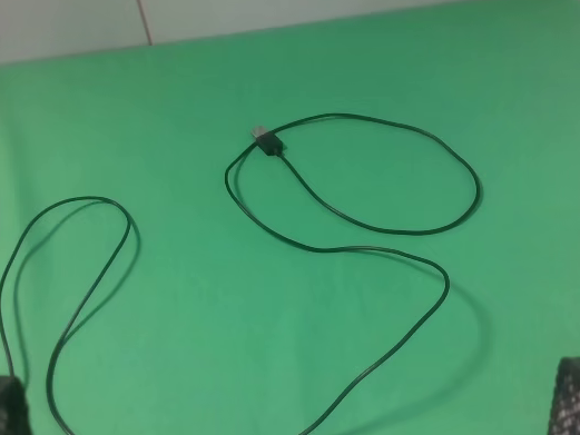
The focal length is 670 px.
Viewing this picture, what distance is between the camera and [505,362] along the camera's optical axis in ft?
1.262

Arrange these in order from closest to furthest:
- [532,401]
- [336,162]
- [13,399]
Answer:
[13,399], [532,401], [336,162]

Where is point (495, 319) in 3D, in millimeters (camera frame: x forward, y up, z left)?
(404, -61, -122)

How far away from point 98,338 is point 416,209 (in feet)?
0.753

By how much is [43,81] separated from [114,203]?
18.9 centimetres

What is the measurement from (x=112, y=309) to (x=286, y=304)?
0.114m

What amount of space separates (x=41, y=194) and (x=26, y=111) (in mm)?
113

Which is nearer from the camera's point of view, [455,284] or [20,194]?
[455,284]

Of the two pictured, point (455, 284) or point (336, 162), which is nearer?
point (455, 284)

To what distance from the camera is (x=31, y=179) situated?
1.728 ft

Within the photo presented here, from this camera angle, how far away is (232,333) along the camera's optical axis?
0.413m

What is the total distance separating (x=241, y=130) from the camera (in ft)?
1.787

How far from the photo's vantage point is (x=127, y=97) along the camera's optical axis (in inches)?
23.19

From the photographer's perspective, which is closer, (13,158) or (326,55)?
(13,158)

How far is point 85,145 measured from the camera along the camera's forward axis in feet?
1.802

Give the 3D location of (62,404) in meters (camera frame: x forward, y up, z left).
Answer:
(0.390, -0.110, 0.133)

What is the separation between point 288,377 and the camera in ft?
1.275

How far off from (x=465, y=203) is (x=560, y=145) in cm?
9.1

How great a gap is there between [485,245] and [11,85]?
0.445 metres

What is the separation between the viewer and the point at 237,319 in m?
0.419

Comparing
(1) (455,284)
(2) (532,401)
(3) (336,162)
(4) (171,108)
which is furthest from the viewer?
(4) (171,108)

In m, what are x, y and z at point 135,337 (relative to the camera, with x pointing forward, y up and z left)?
(0.417, -0.075, 0.097)

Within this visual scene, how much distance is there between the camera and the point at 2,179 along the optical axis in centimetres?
53.0
